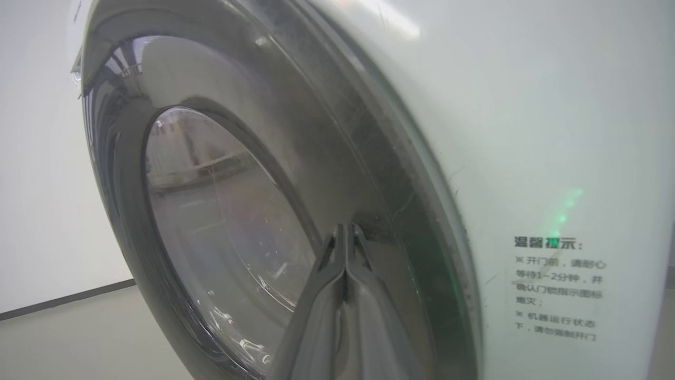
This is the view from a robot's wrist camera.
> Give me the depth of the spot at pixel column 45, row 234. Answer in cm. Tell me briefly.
Estimated at 105.5 centimeters.
